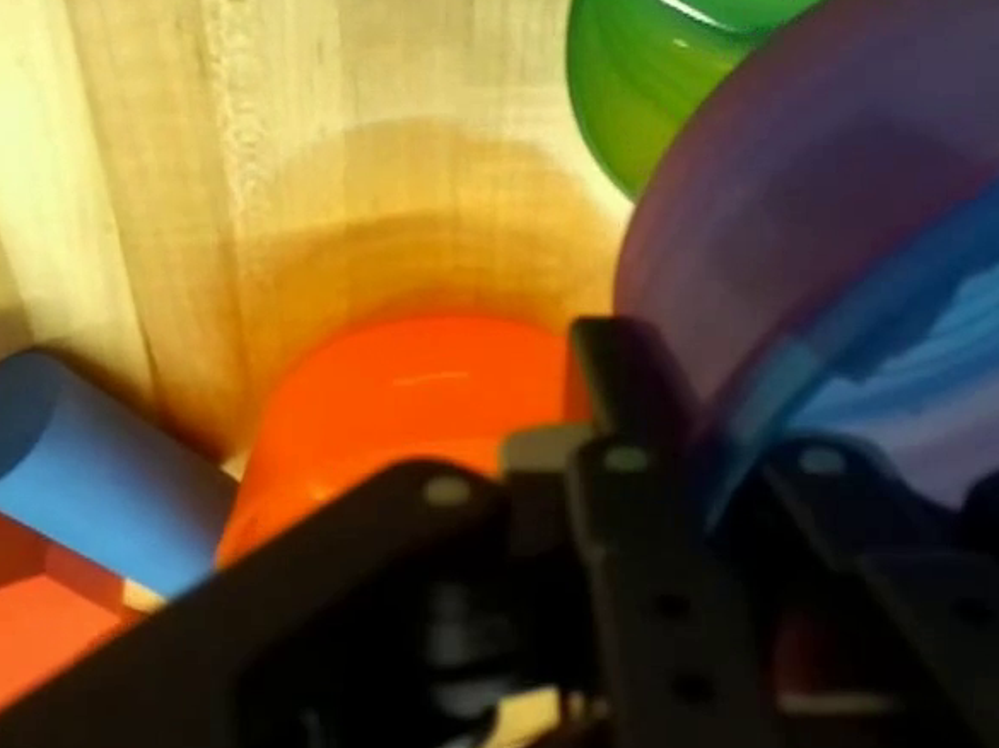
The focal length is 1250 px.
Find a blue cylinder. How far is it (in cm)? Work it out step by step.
Position in the image: (60, 458)
Endpoints: (56, 542), (130, 410)
Size in the image = sqrt((130 - 56)**2 + (542 - 410)**2) = 151 px
Physical size ~ 3.7 cm
Distance from the camera = focal length * physical size / size in the image = 1250 * 3.7 / 151 = 30.6 cm
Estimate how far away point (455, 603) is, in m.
0.116
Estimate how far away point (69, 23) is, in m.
0.247
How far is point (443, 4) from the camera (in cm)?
24.9
